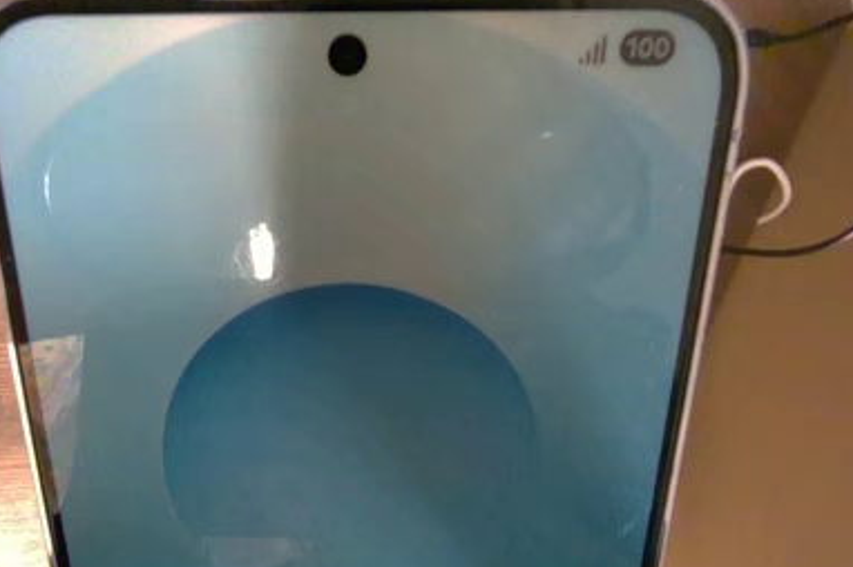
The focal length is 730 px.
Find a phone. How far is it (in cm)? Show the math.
Position in the image: (360, 197)
Opposite edges: (18, 391), (688, 387)
Span in the image = √((688 − 18)² + (391 − 387)²) = 670 px
Real span ≈ 7.1 cm
Distance from the camera = focal length × real span / span in the image = 730 × 7.1 / 670 = 7.7 cm
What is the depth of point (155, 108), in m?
0.068
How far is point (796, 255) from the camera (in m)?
0.801
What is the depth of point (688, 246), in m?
0.071
